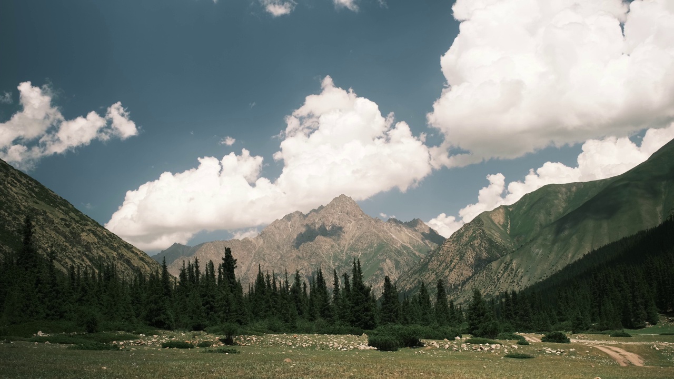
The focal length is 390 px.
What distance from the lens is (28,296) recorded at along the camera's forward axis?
7781cm

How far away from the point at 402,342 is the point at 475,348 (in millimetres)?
8670

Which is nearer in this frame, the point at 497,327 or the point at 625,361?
the point at 625,361

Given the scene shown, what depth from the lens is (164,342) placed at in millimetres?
43750

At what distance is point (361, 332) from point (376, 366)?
149ft

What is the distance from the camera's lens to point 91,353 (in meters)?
30.6

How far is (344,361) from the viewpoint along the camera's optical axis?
28.6 metres

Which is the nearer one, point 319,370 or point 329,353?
point 319,370

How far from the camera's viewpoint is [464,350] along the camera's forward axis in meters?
45.5

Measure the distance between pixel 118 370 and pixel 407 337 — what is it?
3578 cm

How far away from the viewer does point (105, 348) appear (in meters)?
35.2

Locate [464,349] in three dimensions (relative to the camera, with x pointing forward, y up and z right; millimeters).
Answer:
(46031, -18806, 14964)

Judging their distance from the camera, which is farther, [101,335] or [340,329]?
[340,329]

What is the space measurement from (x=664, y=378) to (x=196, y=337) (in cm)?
4941

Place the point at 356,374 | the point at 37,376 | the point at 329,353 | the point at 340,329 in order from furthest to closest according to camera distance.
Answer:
the point at 340,329 > the point at 329,353 > the point at 356,374 > the point at 37,376

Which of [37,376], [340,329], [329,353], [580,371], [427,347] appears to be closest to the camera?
[37,376]

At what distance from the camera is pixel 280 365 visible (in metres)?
25.3

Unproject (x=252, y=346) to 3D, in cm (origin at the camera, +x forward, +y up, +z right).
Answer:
(4588, -1843, -991)

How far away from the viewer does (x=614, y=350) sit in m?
45.9

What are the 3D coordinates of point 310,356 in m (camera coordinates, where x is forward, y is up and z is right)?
(33.56, -14.30, -2.24)

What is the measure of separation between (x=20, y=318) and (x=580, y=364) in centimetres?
8803

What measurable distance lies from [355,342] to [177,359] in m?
26.4

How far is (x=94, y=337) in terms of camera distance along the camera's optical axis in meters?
46.6
